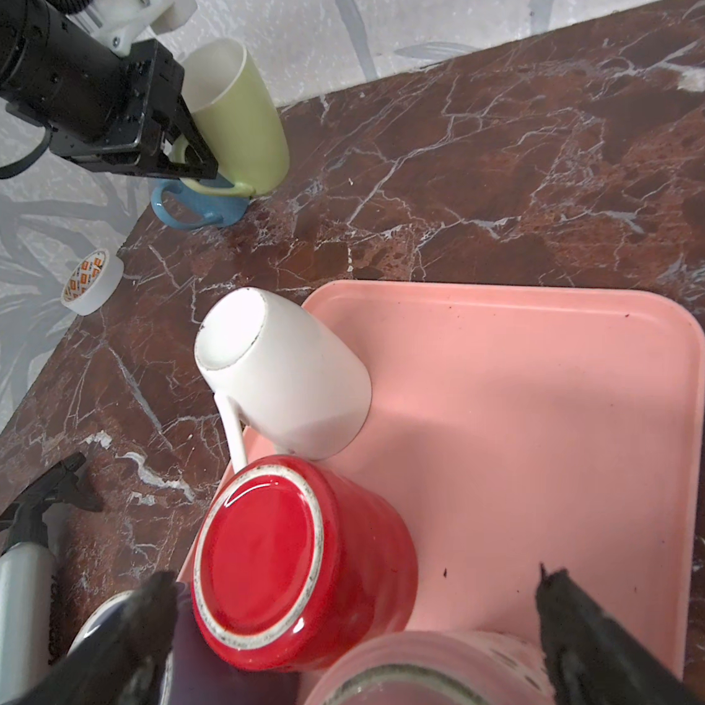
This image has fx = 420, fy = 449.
Input: If the picture stays fixed, which way must the frame move to put the pink tray near (577,429) in the centre, left or right?
Output: right
Input: Suppose the glossy red mug near (307,557) is dragged straight away from the pink mug near (415,679). Which way does it move in the camera's view, left or right?
Output: left
Input: Would the pink mug near (415,679) need a longer hook than the yellow mug near (236,113) to pull it in to the camera?
Output: no
Input: From the camera's viewpoint, on which side of the smooth white mug near (287,376) is the pink mug near (415,679) not located: left or right?
Output: left
Input: For a loop over y counting down from height-1 in top-left-origin pixel coordinates, which is reached first, the smooth white mug near (287,376) or the glossy red mug near (307,557)?
Output: the glossy red mug
Input: Does the part of the pink tray near (577,429) fall inside the right half of the frame?
Output: yes
